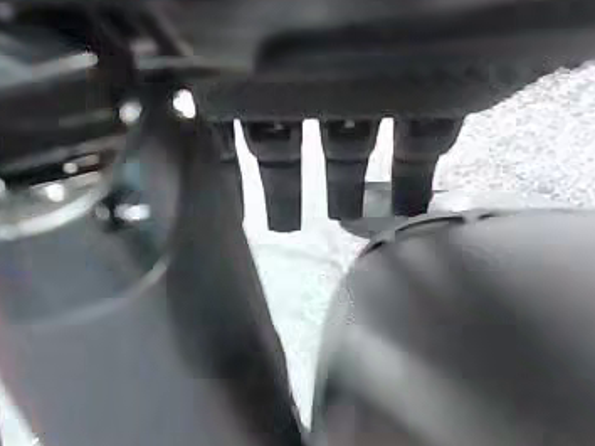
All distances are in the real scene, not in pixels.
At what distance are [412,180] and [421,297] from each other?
76 mm

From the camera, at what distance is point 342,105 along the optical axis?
7.3cm

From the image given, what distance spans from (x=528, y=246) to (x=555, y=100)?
59.6 centimetres

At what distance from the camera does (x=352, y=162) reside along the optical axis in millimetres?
147

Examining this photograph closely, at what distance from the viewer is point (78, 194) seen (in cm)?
5.7

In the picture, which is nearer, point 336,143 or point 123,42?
point 123,42

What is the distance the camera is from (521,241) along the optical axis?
7.9 centimetres

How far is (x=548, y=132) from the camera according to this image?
1.917 feet

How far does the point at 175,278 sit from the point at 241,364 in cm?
2.0

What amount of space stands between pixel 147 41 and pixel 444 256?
77mm

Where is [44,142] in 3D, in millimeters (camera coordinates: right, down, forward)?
(-30, -9, 61)

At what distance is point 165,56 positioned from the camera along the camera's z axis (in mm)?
62

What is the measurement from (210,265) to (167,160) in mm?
16

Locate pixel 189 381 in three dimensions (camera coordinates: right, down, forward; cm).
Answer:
(-1.6, 2.3, 7.1)

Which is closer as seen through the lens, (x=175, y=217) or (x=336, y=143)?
(x=175, y=217)

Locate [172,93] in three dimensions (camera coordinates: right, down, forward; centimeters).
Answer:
(-1.6, -1.6, 6.4)

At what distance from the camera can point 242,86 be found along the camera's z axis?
6.8 centimetres

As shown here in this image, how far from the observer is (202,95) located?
68 mm

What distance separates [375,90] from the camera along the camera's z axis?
0.069 meters

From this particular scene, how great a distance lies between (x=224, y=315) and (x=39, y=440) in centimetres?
3.5
